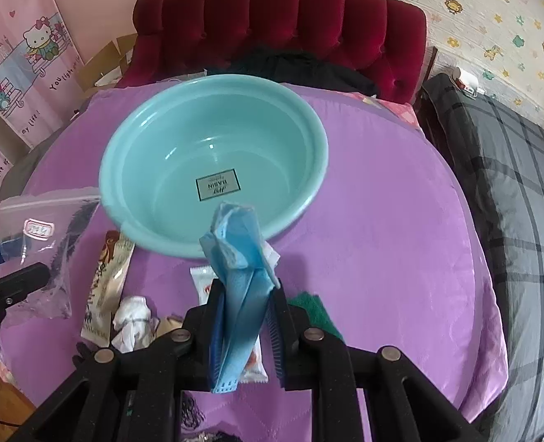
* **camera range to point 435,182:** 0.345m.
* **Euclidean point 281,264–point 266,146:** 0.173m.
* **distance between point 128,229 and point 237,434:** 0.255m.
* **point 390,143–point 110,75 distance:** 1.249m.
